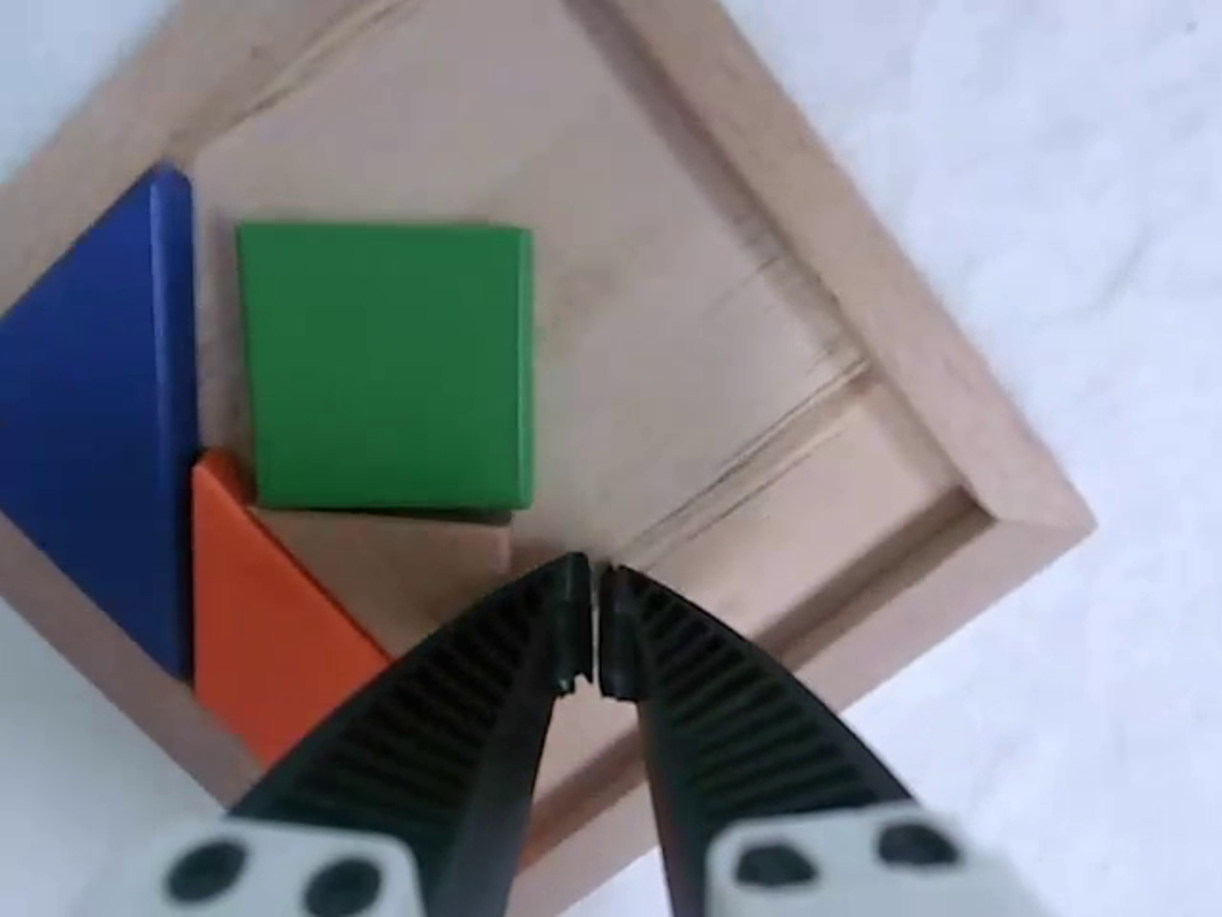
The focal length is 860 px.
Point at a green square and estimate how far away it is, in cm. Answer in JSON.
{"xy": [388, 333], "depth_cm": 11.0}
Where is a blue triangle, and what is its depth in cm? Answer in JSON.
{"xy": [100, 430], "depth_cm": 11.4}
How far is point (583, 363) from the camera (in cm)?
11.5
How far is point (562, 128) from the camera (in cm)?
10.8
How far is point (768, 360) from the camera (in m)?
0.12
